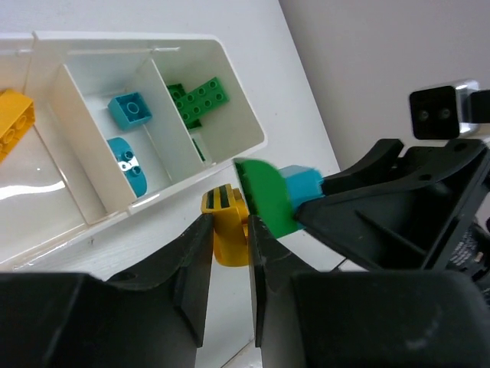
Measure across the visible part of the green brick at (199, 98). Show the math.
Real span: about 3.2 cm
Endpoints: (194, 89), (207, 111)
Span in pixels = sqrt((207 - 194)^2 + (111 - 89)^2) = 26 px
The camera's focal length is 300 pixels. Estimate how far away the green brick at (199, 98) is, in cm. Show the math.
Distance from the camera = focal length * real span / span in pixels = 300 * 3.2 / 26 = 36.9 cm
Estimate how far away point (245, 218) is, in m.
0.15
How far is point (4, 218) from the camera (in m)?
0.24
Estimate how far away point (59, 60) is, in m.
0.24
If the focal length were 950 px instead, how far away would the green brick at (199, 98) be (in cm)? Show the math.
Distance from the camera = focal length * real span / span in pixels = 950 * 3.2 / 26 = 116.9 cm
